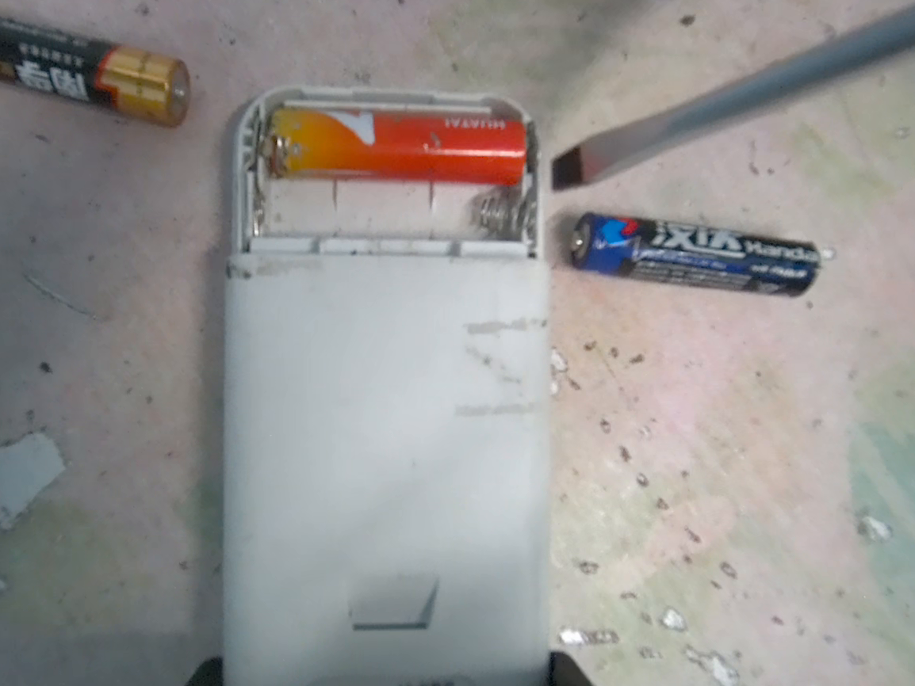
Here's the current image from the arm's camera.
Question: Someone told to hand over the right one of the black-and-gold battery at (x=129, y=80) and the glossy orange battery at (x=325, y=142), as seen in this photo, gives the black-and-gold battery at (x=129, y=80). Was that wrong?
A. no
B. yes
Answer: B.

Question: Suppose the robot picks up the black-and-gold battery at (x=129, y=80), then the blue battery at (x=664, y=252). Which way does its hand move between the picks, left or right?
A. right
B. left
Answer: A.

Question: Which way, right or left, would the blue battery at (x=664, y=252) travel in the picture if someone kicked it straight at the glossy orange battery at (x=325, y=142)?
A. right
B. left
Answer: B.

